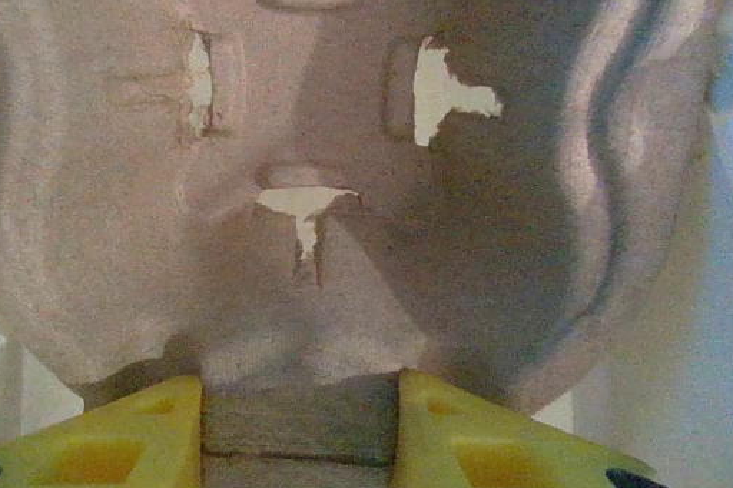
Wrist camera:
Describe the move, relative to the hand, that would put the fingertips at the pulp cup carrier at (305, 105).
0 centimeters to the right, 4 centimeters up and 4 centimeters forward in the gripper frame.
